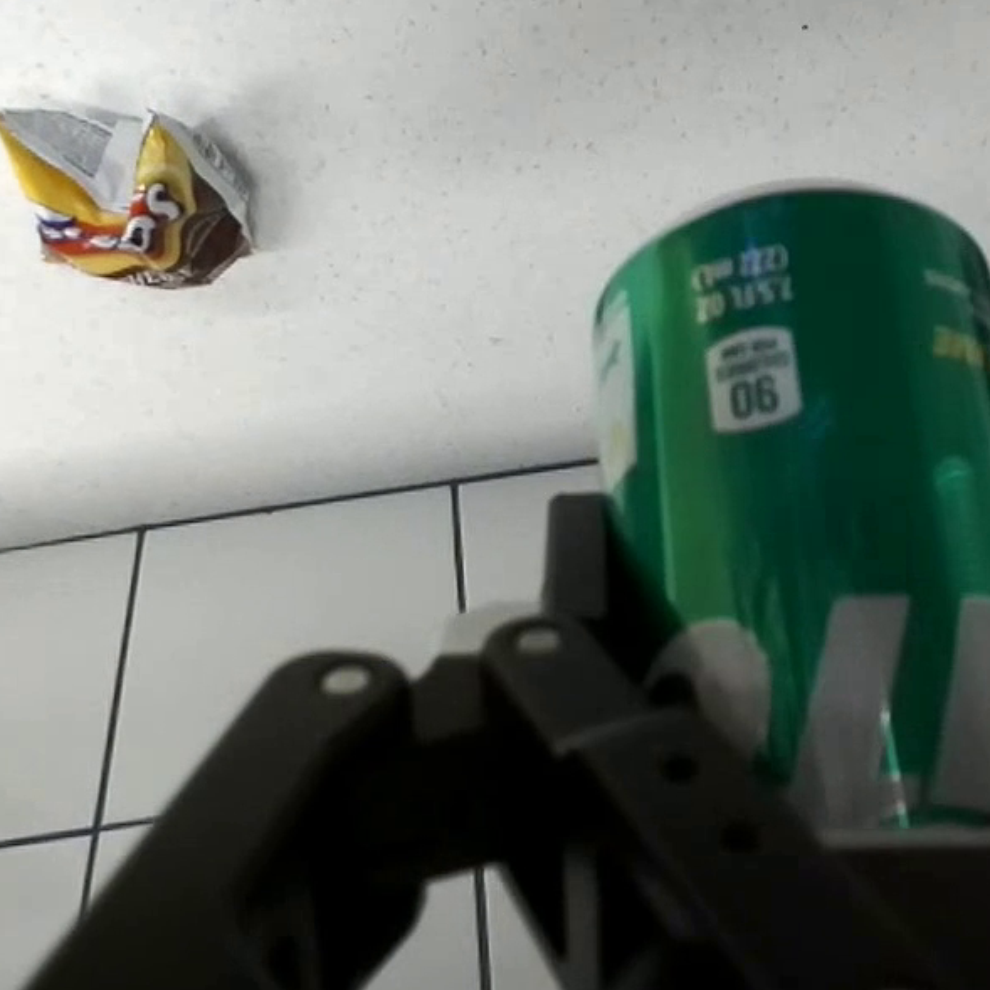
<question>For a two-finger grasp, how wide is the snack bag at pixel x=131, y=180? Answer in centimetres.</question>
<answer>9.7 cm.</answer>
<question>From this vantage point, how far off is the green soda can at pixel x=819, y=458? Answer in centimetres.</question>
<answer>13.3 cm.</answer>
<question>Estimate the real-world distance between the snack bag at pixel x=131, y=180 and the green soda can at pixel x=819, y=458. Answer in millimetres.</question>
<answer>463 mm.</answer>
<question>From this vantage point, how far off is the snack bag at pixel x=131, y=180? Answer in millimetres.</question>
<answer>525 mm.</answer>
